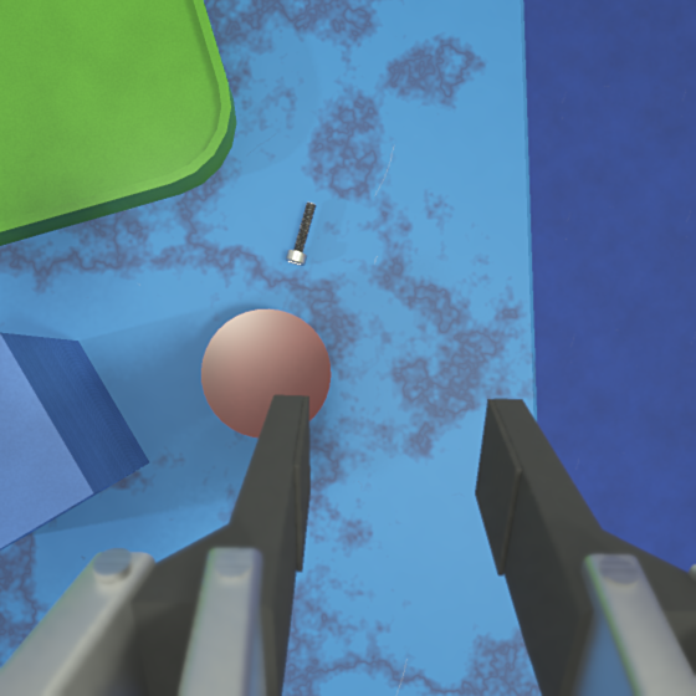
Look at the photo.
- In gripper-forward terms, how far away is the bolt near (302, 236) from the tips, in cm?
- 11.1 cm
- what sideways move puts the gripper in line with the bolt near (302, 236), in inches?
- 1.1 in to the left
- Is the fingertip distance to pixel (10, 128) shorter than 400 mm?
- yes
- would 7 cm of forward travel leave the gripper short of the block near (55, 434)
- no
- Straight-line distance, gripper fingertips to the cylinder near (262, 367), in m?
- 0.086 m
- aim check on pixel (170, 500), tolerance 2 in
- no
